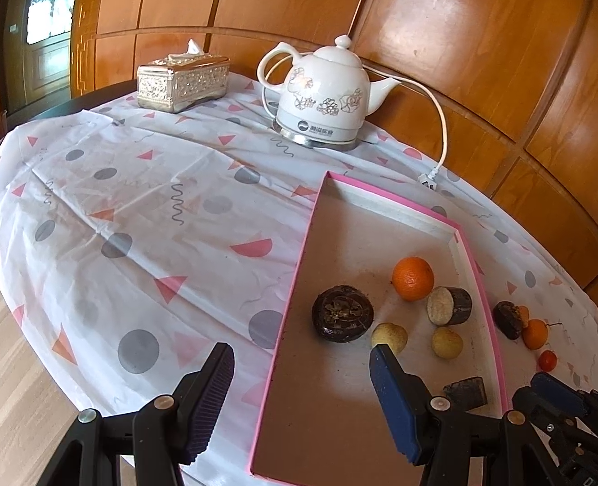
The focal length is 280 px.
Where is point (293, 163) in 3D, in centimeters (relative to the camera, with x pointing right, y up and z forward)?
(-0.7, 10.5, 35.6)

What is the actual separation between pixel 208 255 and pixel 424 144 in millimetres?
471

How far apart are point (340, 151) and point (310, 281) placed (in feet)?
1.00

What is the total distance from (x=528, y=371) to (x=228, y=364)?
0.34 m

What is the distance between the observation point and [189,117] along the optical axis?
1.380 ft

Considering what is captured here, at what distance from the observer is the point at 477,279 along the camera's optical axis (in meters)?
0.25

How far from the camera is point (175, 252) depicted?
214mm

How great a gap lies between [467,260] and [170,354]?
30.7 centimetres

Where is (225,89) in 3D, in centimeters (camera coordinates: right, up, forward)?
(-16.2, 34.8, 53.6)

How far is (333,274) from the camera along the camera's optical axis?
0.771 ft

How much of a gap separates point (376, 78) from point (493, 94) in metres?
0.23

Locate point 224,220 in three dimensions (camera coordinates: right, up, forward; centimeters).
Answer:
(-7.2, 2.3, 26.0)

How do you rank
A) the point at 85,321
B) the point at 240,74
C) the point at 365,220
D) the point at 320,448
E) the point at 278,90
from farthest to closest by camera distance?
the point at 240,74 > the point at 278,90 > the point at 365,220 > the point at 85,321 > the point at 320,448

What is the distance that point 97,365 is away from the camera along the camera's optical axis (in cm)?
13.8

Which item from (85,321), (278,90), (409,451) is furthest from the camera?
(278,90)

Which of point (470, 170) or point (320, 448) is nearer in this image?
point (320, 448)

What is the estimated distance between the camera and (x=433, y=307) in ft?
0.73

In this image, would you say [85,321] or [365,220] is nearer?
[85,321]

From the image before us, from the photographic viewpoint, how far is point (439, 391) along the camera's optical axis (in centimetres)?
17.4

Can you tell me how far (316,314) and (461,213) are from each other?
309 millimetres

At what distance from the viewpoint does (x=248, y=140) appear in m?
0.39

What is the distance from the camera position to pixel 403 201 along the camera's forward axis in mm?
316

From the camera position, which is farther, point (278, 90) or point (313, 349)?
point (278, 90)
